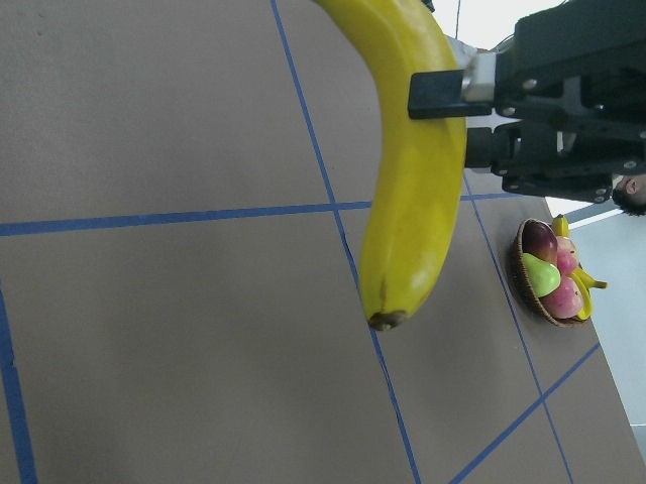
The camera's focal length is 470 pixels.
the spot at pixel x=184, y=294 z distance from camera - 17.6 inches.
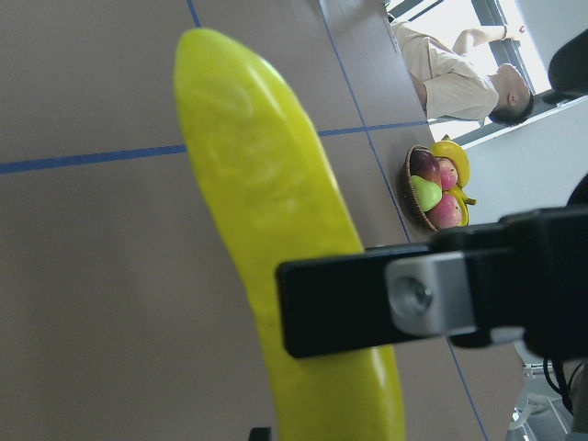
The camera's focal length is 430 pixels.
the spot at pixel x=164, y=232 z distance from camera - 19.3 inches.
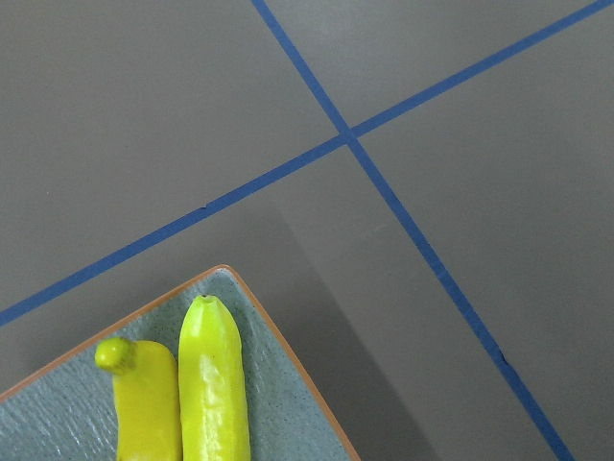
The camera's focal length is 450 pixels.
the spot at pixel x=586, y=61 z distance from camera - 16.1 inches.
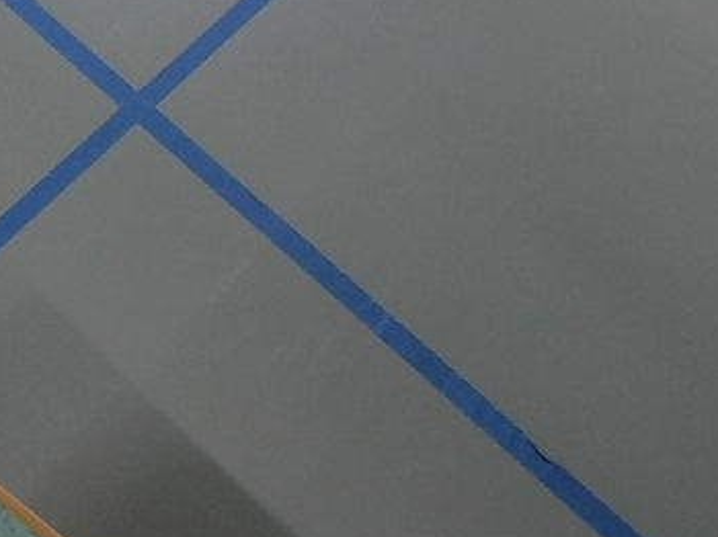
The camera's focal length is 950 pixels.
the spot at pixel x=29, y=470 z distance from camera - 13.9 inches.
